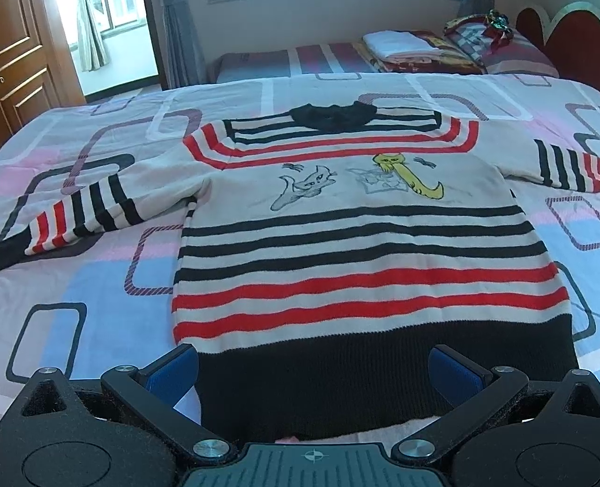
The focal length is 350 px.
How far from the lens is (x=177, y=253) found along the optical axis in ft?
1.261

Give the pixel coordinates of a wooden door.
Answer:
(0, 43)

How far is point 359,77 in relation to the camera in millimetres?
761

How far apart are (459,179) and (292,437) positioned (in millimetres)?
388

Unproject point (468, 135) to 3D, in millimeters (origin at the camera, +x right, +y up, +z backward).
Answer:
(286, 189, -531)

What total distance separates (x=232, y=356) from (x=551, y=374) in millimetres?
287

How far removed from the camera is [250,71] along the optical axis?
166.1 cm

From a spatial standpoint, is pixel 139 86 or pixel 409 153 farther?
pixel 139 86

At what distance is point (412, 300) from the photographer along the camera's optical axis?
312 millimetres

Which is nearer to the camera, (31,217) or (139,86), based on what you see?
(31,217)

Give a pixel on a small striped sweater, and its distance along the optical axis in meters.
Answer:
[352, 239], 0.372 meters

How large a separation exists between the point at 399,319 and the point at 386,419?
9.3 cm

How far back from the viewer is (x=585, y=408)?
6.4cm

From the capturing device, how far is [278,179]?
460mm

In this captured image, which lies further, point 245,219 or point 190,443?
point 245,219

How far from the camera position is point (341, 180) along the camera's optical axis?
1.477 ft

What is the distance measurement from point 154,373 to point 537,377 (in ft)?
0.986

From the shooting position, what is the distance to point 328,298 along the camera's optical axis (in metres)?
0.323

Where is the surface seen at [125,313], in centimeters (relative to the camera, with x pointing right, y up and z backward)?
(-18.3, -7.1, -32.8)
